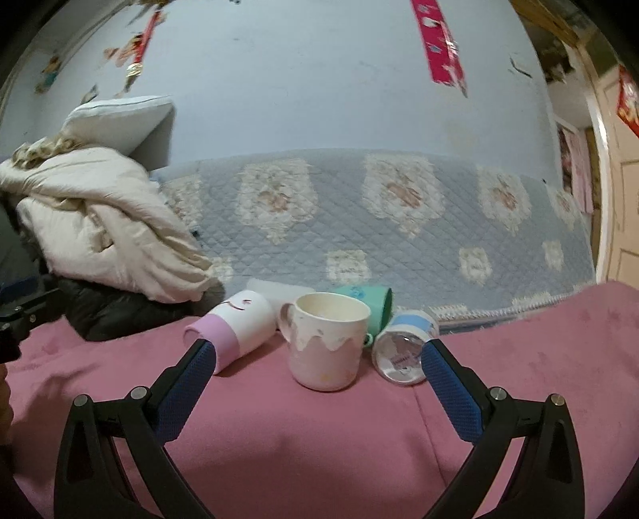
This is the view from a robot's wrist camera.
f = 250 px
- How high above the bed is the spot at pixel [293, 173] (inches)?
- 10 inches.
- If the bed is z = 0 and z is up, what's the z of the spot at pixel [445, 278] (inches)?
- 4 inches.
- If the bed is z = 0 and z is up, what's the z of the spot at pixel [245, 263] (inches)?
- 2 inches.
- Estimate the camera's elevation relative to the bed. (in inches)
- 8 inches.
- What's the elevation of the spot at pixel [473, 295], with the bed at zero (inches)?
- 3 inches.
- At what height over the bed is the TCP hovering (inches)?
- 5 inches.
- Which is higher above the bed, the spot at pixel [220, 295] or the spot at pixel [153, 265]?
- The spot at pixel [153, 265].
